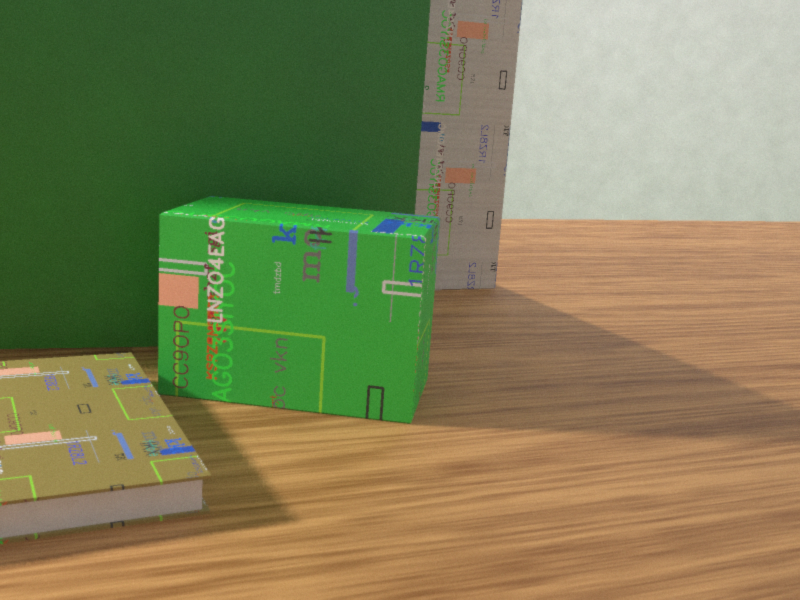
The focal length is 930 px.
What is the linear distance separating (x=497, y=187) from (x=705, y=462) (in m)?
0.27

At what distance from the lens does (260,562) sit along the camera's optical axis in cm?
23.7

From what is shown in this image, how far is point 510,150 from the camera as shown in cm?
374.7

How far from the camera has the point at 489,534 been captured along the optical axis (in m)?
0.26

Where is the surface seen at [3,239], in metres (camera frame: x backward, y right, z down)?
(-0.373, -0.159, -0.024)

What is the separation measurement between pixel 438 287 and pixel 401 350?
8.82 inches

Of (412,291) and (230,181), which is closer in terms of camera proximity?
(412,291)

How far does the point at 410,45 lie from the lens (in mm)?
400

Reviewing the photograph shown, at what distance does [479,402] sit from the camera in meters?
0.37

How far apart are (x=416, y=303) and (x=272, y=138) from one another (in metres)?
0.11

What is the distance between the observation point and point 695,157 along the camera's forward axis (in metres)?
3.31

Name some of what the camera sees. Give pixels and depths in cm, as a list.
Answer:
- box [296, 306]: 33.4 cm

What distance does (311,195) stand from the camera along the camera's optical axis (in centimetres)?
40.4

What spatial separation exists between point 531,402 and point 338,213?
0.351ft

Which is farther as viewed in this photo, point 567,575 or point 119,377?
point 119,377

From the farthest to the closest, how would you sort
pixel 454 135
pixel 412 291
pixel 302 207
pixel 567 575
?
1. pixel 454 135
2. pixel 302 207
3. pixel 412 291
4. pixel 567 575

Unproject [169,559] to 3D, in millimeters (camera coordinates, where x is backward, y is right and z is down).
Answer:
(-235, -58, 66)

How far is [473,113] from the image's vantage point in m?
0.53
